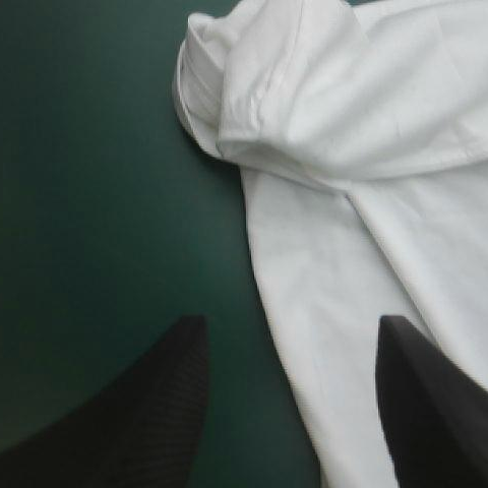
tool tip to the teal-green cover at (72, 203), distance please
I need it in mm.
It measures 200 mm.

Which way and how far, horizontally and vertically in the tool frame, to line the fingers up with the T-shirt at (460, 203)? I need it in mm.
Move 101 mm to the right and 27 mm down.

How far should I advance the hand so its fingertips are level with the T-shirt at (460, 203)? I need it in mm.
Roughly 185 mm ahead of the tips.

